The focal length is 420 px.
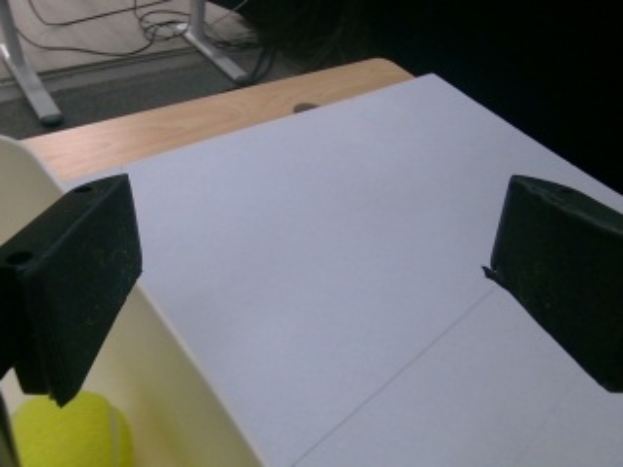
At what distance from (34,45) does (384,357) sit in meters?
2.030

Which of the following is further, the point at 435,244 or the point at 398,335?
the point at 435,244

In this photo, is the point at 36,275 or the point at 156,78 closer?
the point at 36,275

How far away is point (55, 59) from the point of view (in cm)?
166.0

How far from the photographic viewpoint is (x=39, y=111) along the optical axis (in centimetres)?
136.3

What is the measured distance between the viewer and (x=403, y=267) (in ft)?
1.282

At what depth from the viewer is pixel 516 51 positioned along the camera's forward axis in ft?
3.824

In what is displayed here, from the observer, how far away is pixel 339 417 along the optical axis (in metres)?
0.282

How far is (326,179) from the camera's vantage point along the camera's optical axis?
1.465ft

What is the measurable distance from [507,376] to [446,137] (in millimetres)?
337

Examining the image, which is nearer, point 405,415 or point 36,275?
point 36,275

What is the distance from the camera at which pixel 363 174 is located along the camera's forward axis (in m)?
0.470

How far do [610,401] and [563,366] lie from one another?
0.131ft

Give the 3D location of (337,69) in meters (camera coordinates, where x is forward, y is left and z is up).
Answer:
(0.681, -0.041, 0.264)

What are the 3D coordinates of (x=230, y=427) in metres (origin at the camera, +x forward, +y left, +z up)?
(0.130, 0.025, -0.060)

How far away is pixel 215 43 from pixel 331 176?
1866 millimetres

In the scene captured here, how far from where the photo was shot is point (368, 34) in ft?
5.114

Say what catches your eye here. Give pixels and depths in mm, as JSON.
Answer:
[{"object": "yellow ball", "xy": [73, 432], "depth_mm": 218}]
